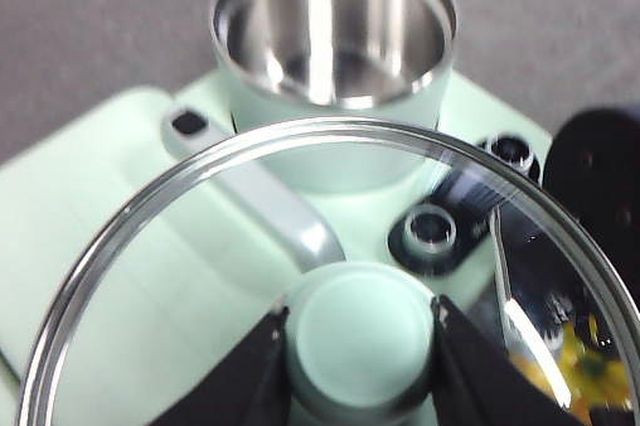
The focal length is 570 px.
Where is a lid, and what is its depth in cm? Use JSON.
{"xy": [218, 243], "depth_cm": 32.9}
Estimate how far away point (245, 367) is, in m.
0.09
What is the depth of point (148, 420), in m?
0.28
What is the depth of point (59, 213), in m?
0.34
